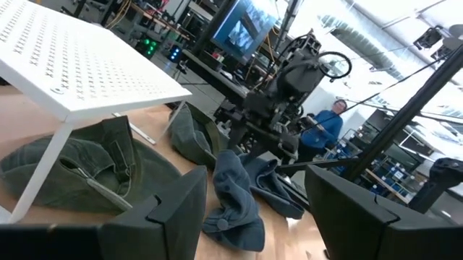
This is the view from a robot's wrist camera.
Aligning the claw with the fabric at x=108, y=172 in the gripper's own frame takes 184 mm left and 108 mm down.
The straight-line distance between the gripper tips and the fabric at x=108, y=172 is 286 mm.
